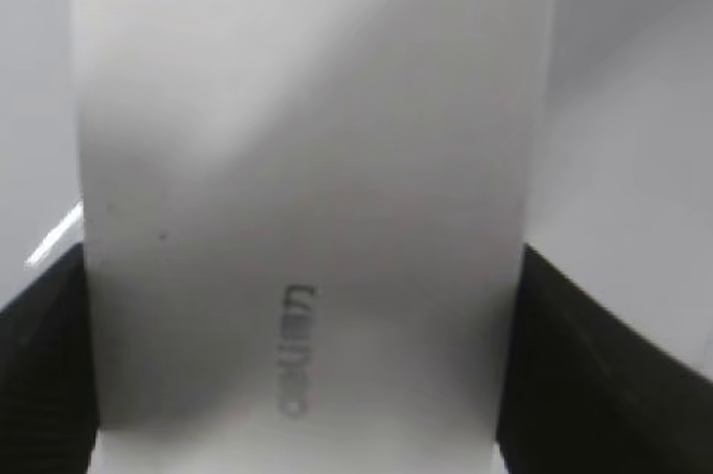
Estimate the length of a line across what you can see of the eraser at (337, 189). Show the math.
Physical size ≈ 5.9 cm
Opposite edges: (82, 189), (527, 189)
Size in pixels = 527 - 82 = 445 px
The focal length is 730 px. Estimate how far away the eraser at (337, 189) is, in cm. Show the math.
Depth = focal length · physical size / size in pixels = 730 · 5.9 / 445 = 9.7 cm
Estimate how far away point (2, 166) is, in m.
0.220
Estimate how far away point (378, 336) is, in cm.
10.1
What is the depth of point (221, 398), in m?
0.104
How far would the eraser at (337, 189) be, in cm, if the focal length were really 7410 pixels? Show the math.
Depth = focal length · physical size / size in pixels = 7410 · 5.9 / 445 = 98.2 cm
